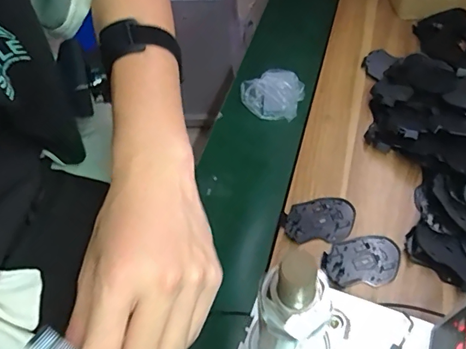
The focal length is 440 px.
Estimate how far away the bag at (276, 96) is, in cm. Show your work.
Edge pixels: (240, 95), (304, 95)
Actual size ≈ 12.7 cm
Size in the image = 304 - 240 = 64 px
Distance = focal length × actual size / size in the image = 440 × 12.7 / 64 = 87.3 cm
